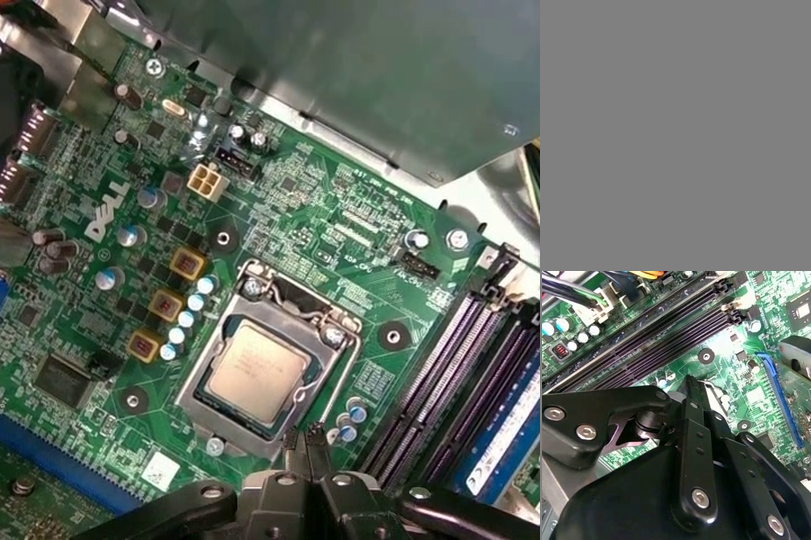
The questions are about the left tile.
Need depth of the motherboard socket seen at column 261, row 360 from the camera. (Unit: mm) 168mm.
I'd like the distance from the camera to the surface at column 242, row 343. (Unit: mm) 169mm.
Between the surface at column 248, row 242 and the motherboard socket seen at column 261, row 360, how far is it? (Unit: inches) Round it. 2in.
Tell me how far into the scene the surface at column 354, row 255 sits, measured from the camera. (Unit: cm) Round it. 17cm.
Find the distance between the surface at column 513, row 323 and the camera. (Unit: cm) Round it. 16cm.
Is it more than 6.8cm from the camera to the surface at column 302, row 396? Yep.
